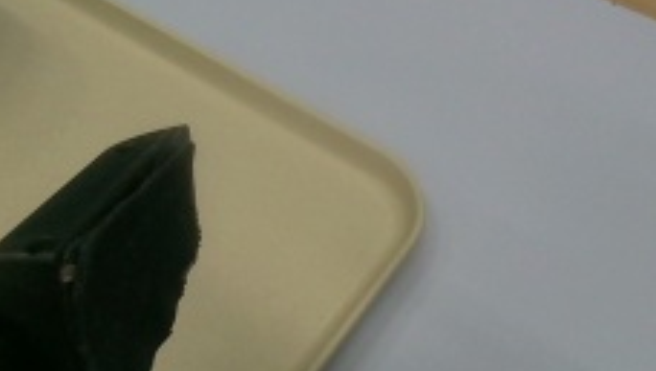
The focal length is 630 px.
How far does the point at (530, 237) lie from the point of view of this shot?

~246 mm

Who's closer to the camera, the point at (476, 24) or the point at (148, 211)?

the point at (148, 211)

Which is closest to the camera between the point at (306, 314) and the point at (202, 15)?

the point at (306, 314)

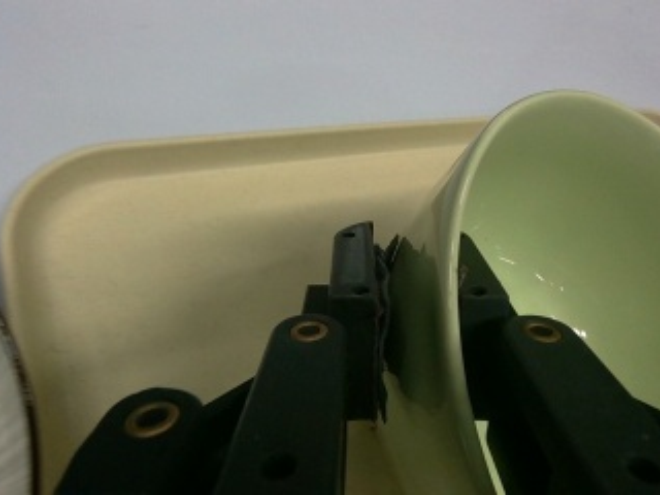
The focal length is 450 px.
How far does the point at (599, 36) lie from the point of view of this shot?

~352 mm

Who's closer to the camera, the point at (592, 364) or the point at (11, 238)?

the point at (592, 364)

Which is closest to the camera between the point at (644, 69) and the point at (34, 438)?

the point at (34, 438)

